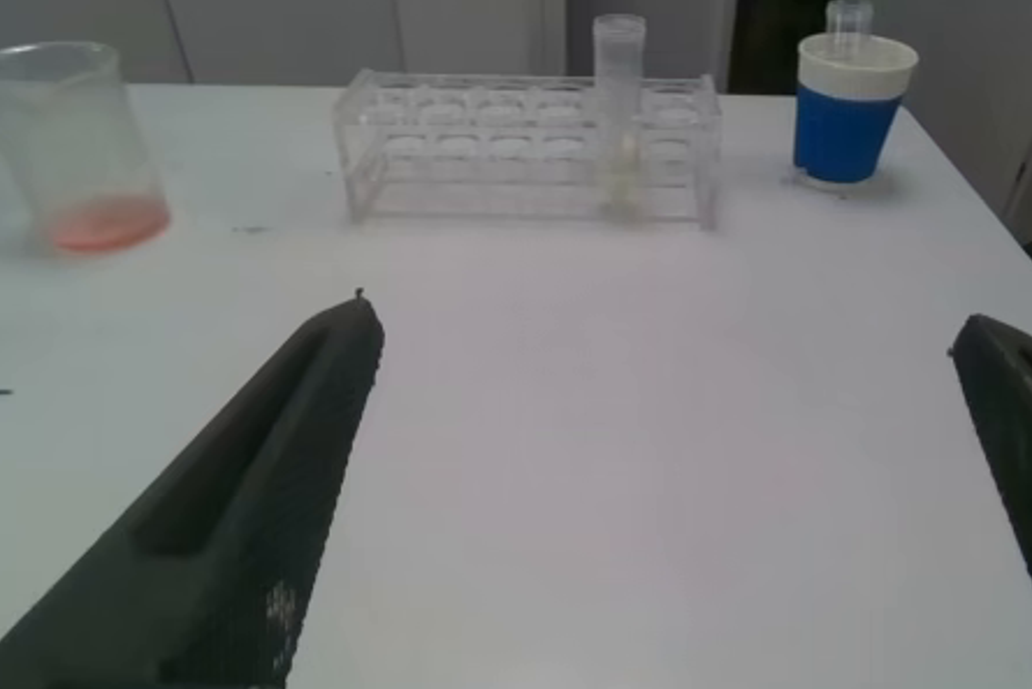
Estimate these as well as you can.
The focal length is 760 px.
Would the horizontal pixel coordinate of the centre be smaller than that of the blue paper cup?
yes
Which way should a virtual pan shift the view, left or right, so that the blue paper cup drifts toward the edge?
left
